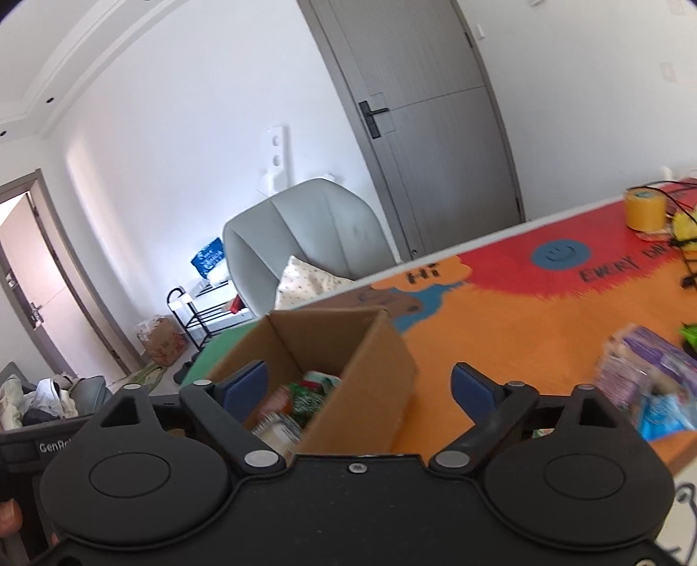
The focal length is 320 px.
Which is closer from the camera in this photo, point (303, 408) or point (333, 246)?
point (303, 408)

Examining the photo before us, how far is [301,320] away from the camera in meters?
0.327

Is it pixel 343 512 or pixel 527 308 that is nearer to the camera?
pixel 343 512

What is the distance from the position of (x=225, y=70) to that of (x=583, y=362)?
83.69 inches

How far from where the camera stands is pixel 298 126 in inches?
66.94

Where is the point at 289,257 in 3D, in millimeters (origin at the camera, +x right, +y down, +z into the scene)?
(-200, -85, 942)

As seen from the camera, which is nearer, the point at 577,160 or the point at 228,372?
the point at 228,372

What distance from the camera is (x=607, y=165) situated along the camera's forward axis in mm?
838

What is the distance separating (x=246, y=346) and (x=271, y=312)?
0.154 feet

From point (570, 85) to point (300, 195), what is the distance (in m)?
1.069

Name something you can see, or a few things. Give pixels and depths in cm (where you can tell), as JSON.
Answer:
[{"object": "green packet", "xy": [309, 403], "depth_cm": 28.9}, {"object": "slab", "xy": [279, 431], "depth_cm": 26.4}, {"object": "blue pack", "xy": [664, 414]}, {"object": "purple pack", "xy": [658, 351]}]

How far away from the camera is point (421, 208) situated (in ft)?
6.301

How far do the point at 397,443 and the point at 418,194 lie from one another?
178.8 centimetres

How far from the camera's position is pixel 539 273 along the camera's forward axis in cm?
39.4

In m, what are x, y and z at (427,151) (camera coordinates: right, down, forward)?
(0.404, -0.789, 1.757)

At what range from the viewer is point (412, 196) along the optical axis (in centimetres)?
188.8

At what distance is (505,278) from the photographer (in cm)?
41.6

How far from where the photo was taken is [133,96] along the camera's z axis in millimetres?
1537
